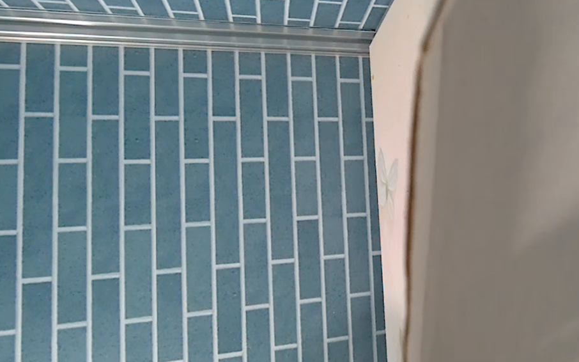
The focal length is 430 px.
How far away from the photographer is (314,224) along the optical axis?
73.3 centimetres

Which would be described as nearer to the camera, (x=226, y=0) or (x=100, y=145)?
(x=226, y=0)

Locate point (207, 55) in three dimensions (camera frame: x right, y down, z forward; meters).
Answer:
(-0.120, -0.187, 0.751)

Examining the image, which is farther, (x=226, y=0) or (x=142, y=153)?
(x=142, y=153)

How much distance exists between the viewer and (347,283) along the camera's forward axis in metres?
0.72

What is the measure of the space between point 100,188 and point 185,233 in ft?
0.43

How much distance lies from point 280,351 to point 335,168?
0.946ft

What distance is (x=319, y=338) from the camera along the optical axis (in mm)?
716

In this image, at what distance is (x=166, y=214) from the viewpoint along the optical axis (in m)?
0.73

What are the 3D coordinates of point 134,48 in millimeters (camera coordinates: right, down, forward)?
(-223, -189, 747)

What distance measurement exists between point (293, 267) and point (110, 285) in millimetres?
257

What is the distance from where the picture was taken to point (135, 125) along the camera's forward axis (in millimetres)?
736

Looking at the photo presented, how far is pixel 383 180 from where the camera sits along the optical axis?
0.63 m

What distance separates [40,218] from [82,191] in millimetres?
60

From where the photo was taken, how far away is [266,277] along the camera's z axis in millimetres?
722

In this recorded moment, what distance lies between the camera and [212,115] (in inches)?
29.23

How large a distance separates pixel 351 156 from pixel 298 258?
0.18 metres

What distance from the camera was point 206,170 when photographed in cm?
73.4

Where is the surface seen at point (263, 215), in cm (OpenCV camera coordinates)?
(-3.3, 5.3, 73.1)

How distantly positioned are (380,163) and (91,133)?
42.7 centimetres
